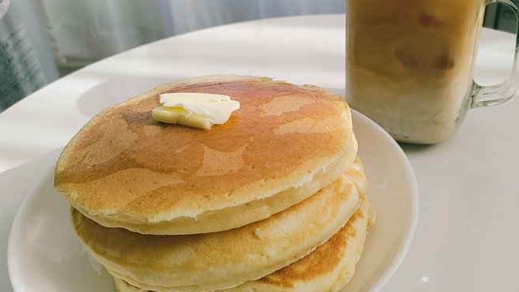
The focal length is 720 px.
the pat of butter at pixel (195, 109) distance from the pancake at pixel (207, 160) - 1.4 inches
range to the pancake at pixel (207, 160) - 12.4 inches
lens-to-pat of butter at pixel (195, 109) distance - 13.4 inches
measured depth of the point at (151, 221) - 11.6 inches
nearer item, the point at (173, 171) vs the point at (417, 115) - The point at (173, 171)
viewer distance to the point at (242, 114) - 13.7 inches
